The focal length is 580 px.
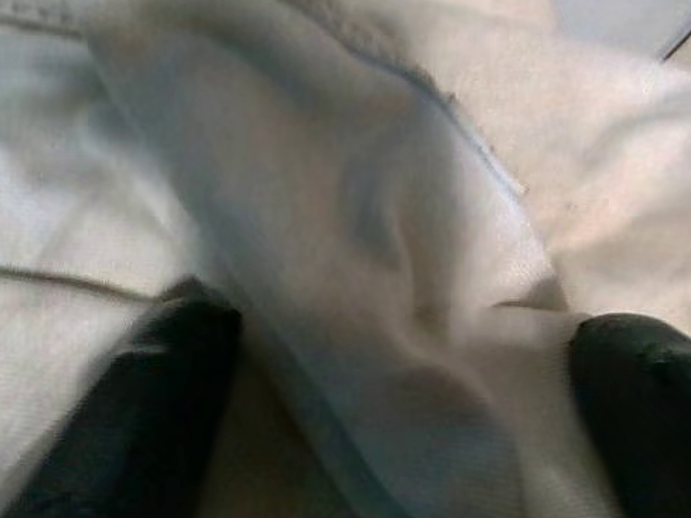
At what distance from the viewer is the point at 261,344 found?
9.2 centimetres

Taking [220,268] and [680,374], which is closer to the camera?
[680,374]

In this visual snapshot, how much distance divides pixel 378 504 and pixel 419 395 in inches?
0.67

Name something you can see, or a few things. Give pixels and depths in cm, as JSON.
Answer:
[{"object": "white cloth", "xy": [375, 227], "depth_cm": 9.1}]

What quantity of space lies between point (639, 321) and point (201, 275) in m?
0.07

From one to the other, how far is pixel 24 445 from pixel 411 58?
0.10 m

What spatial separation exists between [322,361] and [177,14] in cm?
5.9

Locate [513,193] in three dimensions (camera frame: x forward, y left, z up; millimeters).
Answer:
(113, -33, 13)

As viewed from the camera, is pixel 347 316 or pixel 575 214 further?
pixel 575 214

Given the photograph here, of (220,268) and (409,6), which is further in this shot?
(409,6)

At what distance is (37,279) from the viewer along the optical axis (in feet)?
0.31

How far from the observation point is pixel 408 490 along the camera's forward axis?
7.6 centimetres

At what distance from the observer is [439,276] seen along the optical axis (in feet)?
0.32

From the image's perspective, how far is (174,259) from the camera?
3.85 inches

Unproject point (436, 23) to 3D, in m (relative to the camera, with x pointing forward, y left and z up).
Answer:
(0.133, -0.021, 0.055)

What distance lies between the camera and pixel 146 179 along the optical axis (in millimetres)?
97

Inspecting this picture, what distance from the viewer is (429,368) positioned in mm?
81

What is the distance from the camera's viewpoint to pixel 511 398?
0.291 ft
